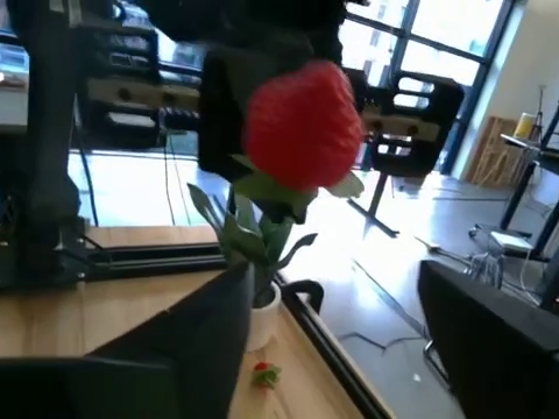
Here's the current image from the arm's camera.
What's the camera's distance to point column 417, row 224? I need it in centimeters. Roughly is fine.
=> Approx. 350 cm
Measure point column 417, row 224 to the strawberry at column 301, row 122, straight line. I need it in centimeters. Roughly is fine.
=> Approx. 366 cm
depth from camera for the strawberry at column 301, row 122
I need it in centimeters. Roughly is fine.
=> Approx. 9 cm
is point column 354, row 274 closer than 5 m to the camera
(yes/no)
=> Yes
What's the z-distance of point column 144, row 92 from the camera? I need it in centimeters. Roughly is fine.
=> Approx. 18 cm
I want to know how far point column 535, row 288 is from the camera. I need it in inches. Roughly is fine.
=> Approx. 108 in
